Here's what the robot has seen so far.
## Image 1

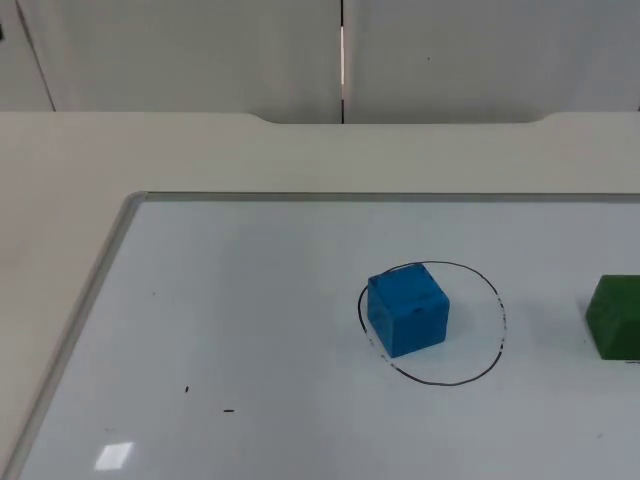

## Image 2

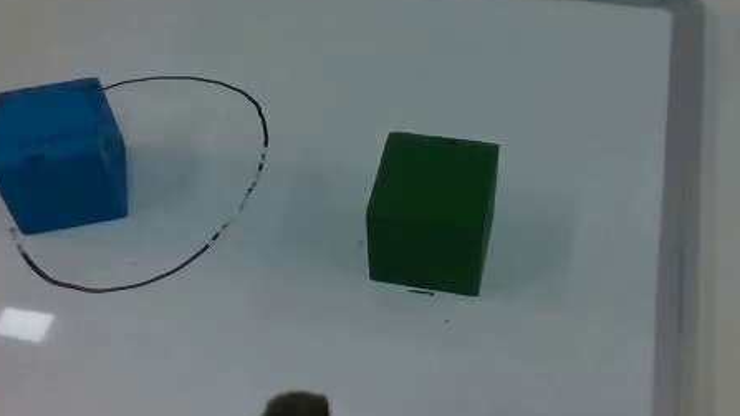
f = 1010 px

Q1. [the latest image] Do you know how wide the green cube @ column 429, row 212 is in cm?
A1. Just about 5.1 cm.

